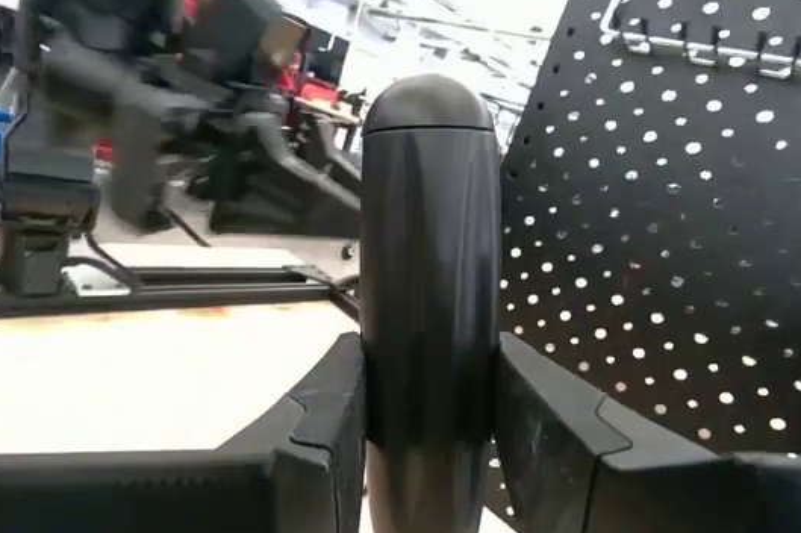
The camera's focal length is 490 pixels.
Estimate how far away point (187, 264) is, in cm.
66.5
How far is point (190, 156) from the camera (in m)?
0.208
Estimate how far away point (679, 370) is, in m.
0.299
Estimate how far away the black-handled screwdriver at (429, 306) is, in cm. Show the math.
Actual size ≈ 2.6 cm
Opposite edges: (360, 305), (497, 307)
Size in pixels = √((497 − 360)² + (307 − 305)²) = 137 px
Depth = focal length × actual size ÷ size in pixels = 490 × 2.6 ÷ 137 = 9.3 cm
